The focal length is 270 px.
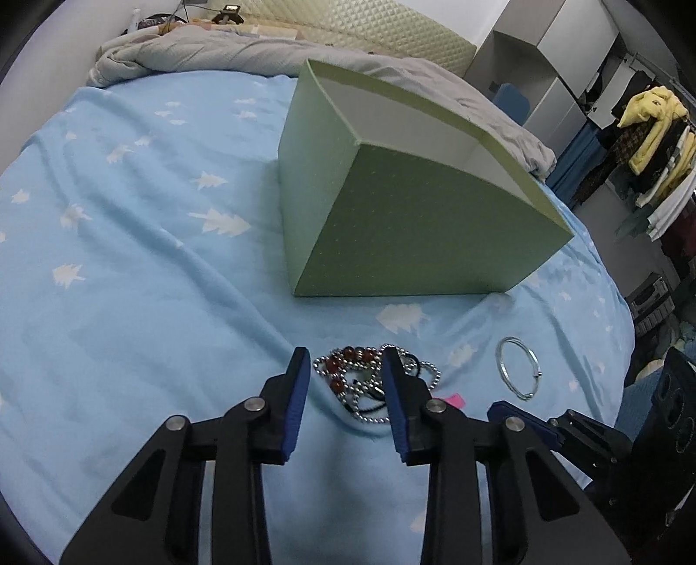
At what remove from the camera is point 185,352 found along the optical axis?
12.0cm

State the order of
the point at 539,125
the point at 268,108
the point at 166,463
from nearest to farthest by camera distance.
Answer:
the point at 166,463 → the point at 268,108 → the point at 539,125

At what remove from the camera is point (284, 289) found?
6.46 inches

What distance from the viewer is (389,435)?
133 mm

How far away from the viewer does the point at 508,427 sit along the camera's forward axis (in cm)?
6.4

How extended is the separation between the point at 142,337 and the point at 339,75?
0.253 metres

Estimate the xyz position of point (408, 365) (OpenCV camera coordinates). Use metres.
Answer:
(0.040, 0.049, 0.159)

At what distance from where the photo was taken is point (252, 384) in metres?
0.125

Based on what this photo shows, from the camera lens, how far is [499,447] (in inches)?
2.42

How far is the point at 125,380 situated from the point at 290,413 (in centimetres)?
9.7

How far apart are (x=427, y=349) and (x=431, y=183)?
0.111 metres

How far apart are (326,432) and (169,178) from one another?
0.227 metres

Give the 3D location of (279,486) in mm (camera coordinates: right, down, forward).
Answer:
(-31, 95, 98)

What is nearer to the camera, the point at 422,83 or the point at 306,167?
the point at 306,167

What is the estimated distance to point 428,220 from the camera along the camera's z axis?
131 mm

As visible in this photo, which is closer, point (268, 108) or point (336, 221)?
point (336, 221)

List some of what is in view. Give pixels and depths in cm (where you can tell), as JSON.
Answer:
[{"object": "silver bangle", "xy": [518, 367]}, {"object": "open green box", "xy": [405, 217], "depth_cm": 12.5}, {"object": "blue sheet", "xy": [131, 261], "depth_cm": 13.3}, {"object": "grey blanket", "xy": [261, 52]}]

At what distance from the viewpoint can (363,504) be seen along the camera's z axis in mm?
104
